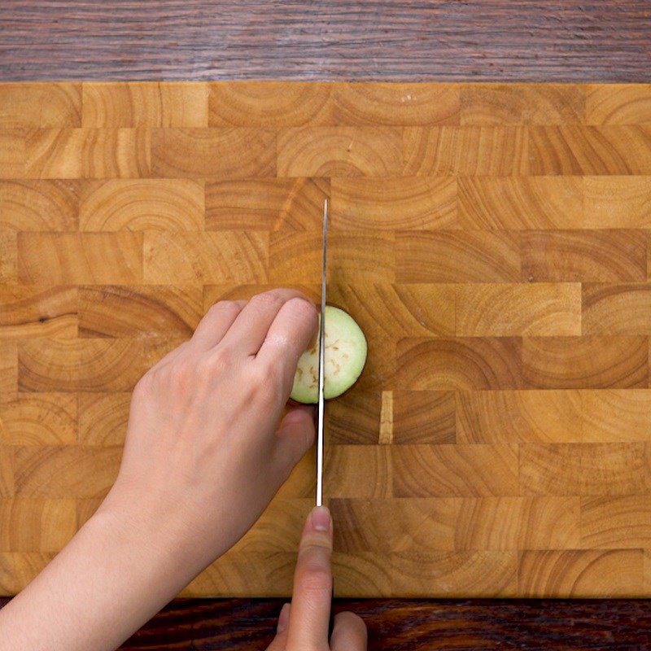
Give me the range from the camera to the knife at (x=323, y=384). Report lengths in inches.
That's 19.6 inches.

